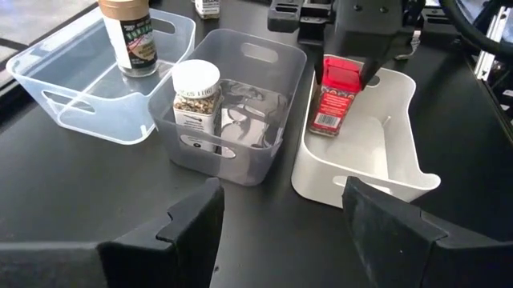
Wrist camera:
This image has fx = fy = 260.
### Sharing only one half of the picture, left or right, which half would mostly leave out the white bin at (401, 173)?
left

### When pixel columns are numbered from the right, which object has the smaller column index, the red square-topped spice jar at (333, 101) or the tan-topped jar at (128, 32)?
the red square-topped spice jar

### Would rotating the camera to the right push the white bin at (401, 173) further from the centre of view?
no

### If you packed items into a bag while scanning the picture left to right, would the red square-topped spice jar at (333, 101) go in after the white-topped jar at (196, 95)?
yes

